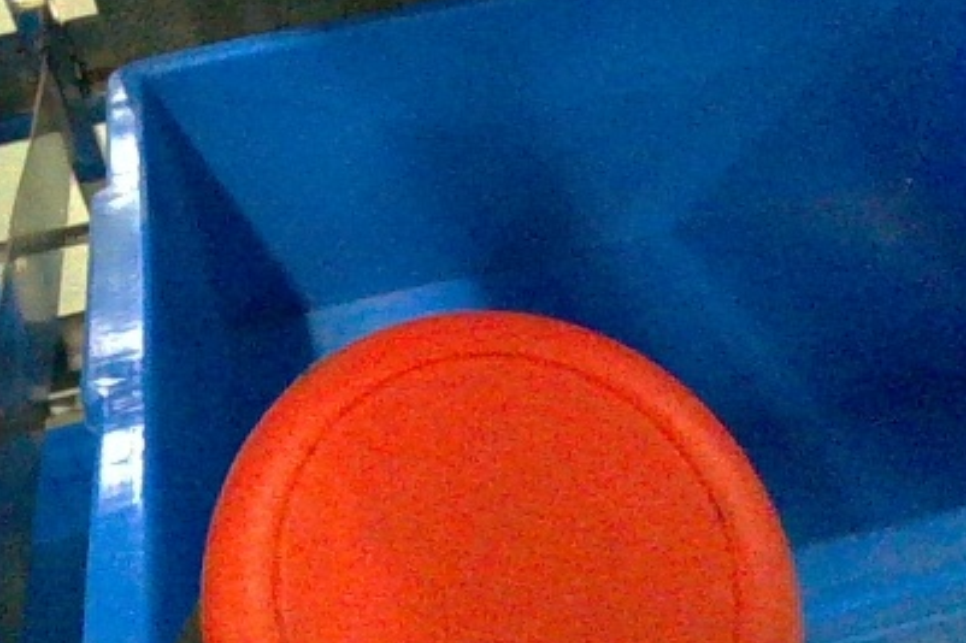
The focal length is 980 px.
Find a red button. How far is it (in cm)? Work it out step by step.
Location: (502, 579)
Edge pixels: (203, 570), (793, 570)
Apparent size = 793 - 203 = 590 px
Actual size ~ 4.1 cm
Distance = focal length * actual size / apparent size = 980 * 4.1 / 590 = 6.8 cm
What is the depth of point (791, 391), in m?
0.47
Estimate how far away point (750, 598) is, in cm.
6.2
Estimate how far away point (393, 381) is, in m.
0.07
